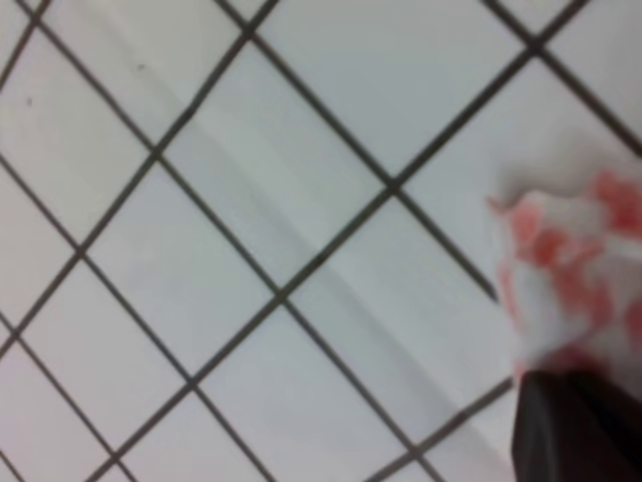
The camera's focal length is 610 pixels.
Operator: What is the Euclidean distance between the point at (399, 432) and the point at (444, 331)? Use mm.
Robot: approximately 27 mm
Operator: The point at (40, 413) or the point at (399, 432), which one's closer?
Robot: the point at (399, 432)
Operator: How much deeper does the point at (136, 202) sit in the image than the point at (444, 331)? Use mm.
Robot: approximately 23 mm
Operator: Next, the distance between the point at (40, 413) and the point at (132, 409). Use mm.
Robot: approximately 35 mm
